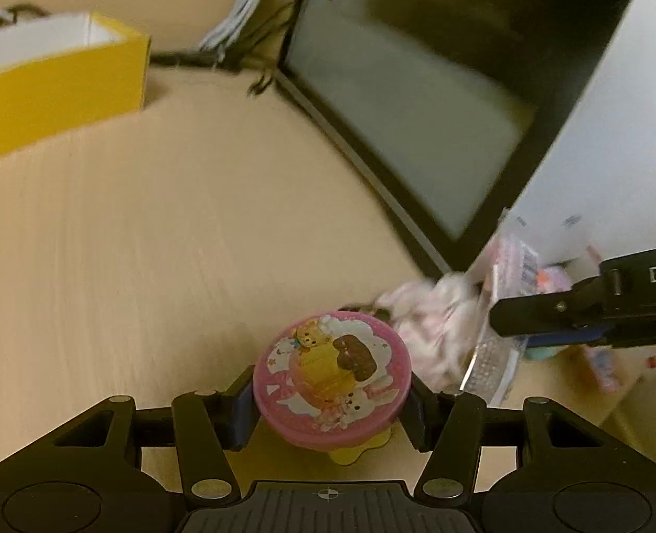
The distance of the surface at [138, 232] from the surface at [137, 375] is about 10.7 centimetres.
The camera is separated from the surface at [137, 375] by 16.2 centimetres.
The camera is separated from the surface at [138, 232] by 23.1 centimetres.
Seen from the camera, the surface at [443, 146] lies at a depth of 24.8 centimetres.
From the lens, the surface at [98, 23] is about 32.9 centimetres away.
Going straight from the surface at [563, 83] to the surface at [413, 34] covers 13.4 centimetres.
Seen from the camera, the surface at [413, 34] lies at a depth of 25.2 centimetres.
